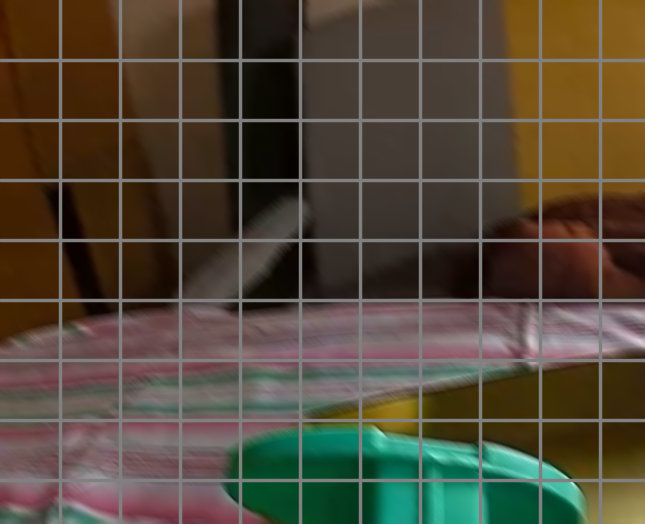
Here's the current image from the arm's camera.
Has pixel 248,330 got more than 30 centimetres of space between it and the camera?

yep

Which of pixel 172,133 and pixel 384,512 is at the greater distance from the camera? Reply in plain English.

The farther one is pixel 172,133.

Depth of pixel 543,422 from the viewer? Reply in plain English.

Estimated at 34.7 centimetres.

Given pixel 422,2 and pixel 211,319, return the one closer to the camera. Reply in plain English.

Pixel 211,319 is nearer.

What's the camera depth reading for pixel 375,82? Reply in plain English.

It's about 107.8 centimetres away.

